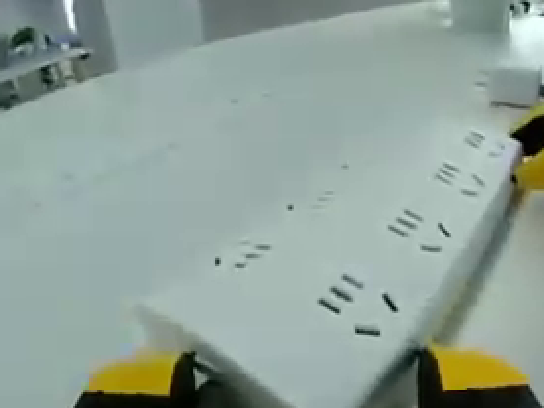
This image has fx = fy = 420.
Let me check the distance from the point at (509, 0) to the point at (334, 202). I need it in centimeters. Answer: Estimated: 83.4 cm.
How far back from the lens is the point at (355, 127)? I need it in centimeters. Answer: Depth: 33.5 cm.
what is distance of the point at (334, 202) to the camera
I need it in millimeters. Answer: Estimated at 162 mm.
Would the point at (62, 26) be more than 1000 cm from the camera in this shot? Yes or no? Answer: No
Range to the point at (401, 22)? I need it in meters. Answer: Depth: 0.890 m.
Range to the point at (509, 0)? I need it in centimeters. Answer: It's about 70.2 cm away.
